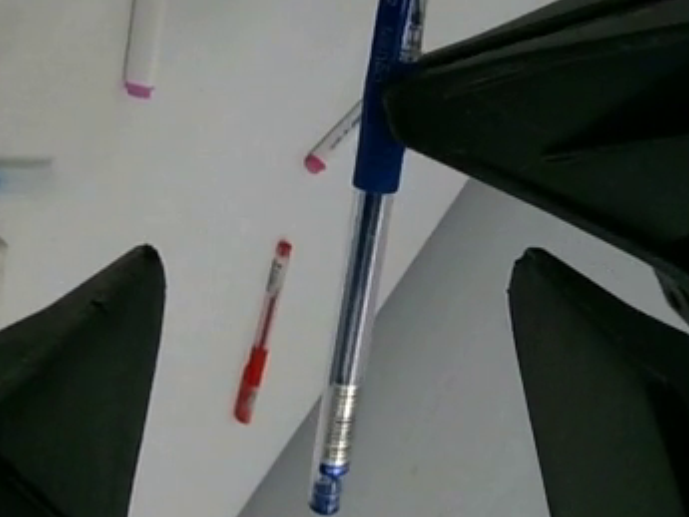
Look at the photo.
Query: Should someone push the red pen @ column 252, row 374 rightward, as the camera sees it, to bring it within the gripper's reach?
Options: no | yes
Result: yes
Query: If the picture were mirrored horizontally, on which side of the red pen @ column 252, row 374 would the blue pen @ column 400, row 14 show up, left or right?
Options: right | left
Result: left
